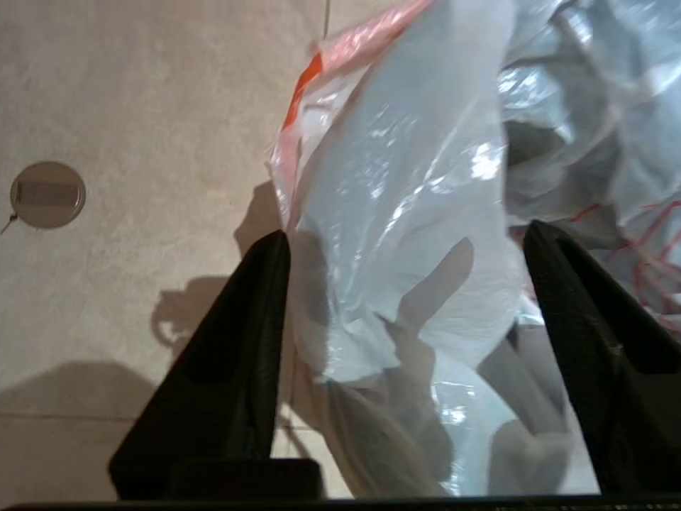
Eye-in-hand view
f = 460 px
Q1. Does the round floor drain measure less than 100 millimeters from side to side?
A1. yes

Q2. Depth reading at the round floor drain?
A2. 397 millimeters

